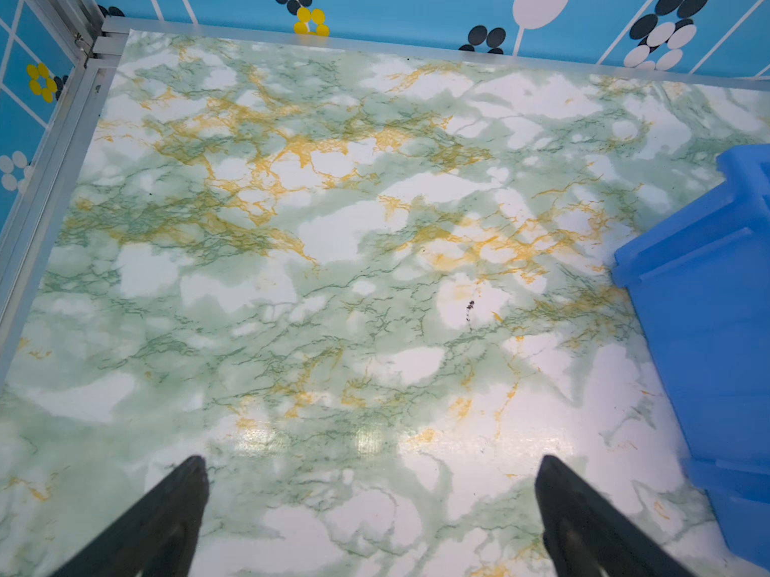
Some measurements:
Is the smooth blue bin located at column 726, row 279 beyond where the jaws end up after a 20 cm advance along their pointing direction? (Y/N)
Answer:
N
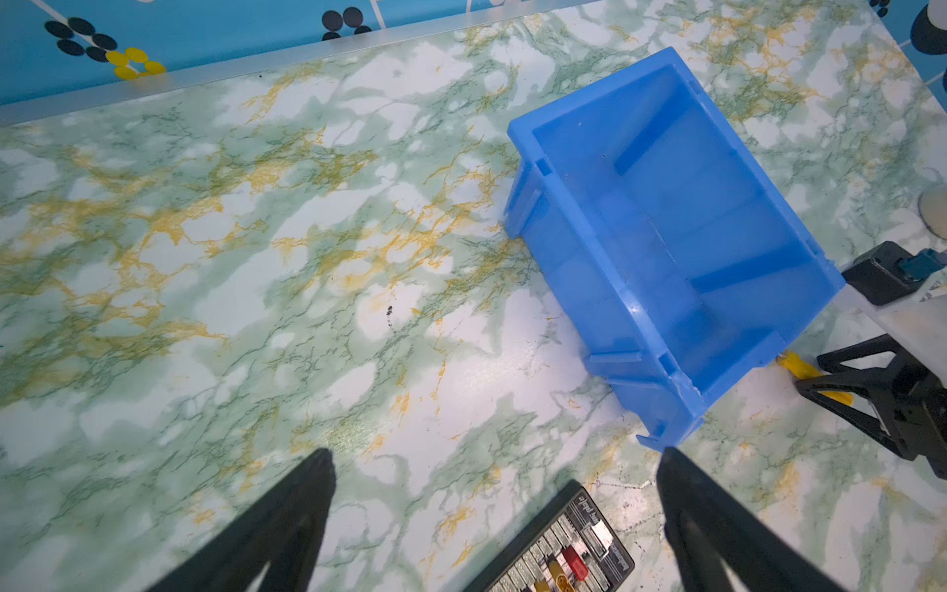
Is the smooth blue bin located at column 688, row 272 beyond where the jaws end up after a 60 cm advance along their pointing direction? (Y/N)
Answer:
N
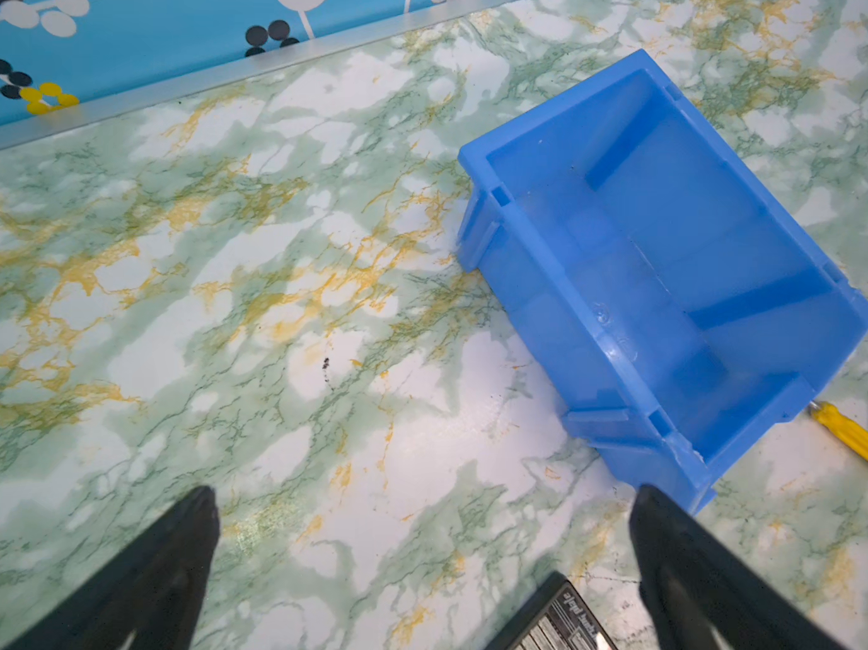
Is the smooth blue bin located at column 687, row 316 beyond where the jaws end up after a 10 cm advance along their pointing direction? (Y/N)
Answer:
Y
